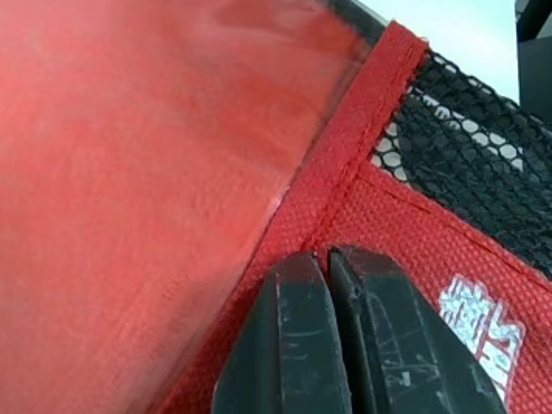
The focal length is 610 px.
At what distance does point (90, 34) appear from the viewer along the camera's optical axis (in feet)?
0.427

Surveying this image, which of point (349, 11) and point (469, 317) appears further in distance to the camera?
point (349, 11)

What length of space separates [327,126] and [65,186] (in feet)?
0.175

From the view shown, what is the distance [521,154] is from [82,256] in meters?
0.093

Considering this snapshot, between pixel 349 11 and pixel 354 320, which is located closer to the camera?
pixel 354 320

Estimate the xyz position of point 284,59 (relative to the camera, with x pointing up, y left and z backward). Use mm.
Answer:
(33, -2, -137)

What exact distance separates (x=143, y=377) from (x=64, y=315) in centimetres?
1.6

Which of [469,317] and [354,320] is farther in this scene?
[469,317]

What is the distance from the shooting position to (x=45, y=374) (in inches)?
3.54

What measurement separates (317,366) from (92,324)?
1.74 inches

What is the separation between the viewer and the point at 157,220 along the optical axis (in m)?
0.108

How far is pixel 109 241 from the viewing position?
10.4 cm

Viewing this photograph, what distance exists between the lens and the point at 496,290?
11.3 cm

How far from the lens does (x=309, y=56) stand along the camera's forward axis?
139 millimetres

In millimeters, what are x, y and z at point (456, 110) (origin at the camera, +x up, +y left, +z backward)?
(21, -40, -136)

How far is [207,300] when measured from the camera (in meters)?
0.102

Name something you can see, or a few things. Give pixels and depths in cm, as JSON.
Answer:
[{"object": "small white logo", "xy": [483, 331], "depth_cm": 10.8}]

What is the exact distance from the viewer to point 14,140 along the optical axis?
11.0 cm
